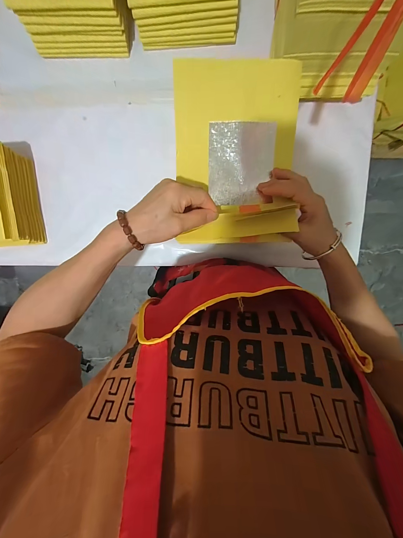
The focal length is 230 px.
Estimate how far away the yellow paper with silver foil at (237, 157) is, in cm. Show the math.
Edges: (235, 58), (235, 243)
Real span: about 24.5 cm
Span in the image = 243 - 58 = 185 px
Depth = focal length * real span / span in the image = 230 * 24.5 / 185 = 30.5 cm
